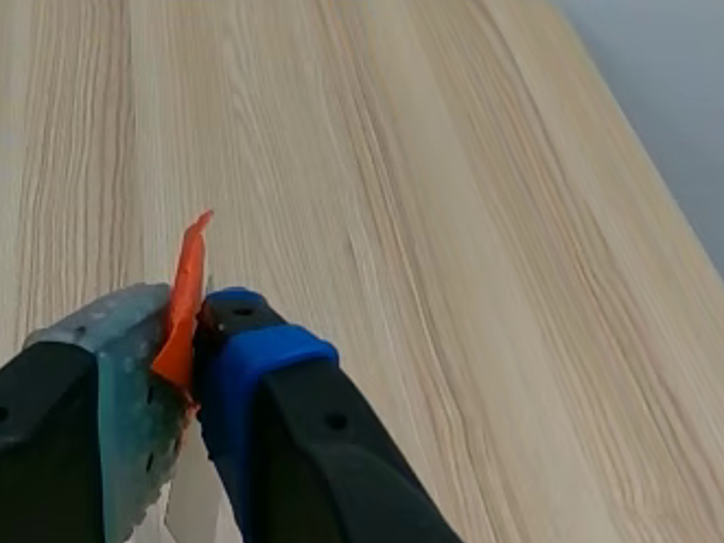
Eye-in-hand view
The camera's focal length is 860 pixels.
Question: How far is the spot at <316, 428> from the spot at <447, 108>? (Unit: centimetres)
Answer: 62.0

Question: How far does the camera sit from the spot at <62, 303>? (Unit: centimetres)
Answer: 51.3

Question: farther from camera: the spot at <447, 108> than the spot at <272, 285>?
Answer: yes

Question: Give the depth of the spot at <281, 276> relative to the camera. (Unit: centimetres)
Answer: 55.4

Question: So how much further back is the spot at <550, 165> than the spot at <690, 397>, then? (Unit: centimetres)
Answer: 11.9

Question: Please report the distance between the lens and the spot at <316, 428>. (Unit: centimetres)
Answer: 9.0

